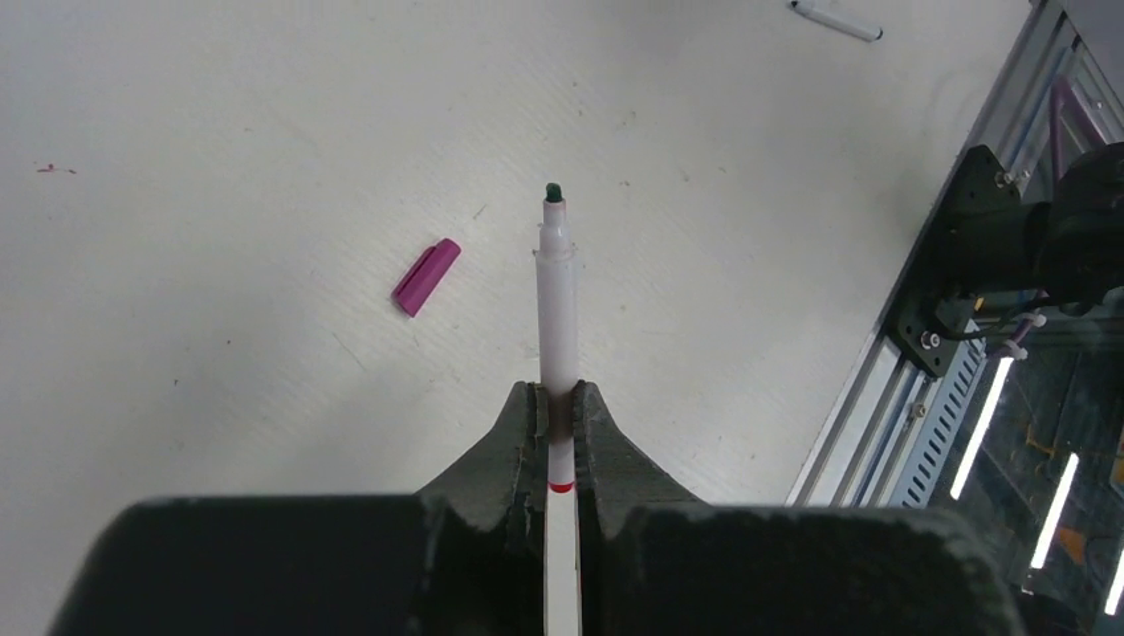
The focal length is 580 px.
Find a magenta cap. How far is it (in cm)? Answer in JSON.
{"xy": [426, 277], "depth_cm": 27.7}
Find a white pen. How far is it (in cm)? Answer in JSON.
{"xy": [557, 312], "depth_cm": 13.0}
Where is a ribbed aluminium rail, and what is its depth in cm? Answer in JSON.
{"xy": [863, 384], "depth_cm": 41.4}
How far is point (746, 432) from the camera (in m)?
0.37
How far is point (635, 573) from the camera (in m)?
0.03
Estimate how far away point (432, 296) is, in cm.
28.7
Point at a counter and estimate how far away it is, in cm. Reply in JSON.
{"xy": [198, 437], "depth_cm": 24.3}
